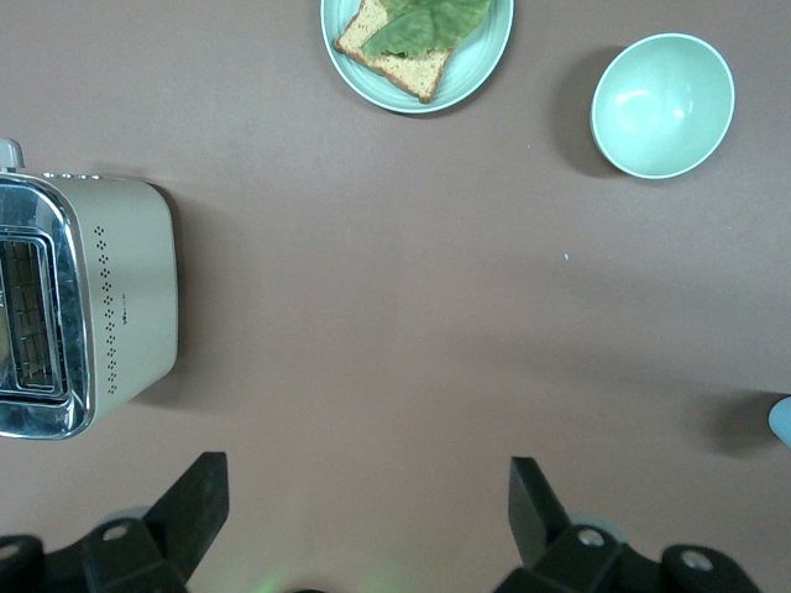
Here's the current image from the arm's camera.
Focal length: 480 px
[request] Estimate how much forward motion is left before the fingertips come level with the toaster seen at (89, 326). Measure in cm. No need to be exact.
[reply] 28 centimeters more.
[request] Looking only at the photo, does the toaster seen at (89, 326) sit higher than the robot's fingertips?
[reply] Yes.
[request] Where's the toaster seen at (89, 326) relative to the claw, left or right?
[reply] Confirmed: left.
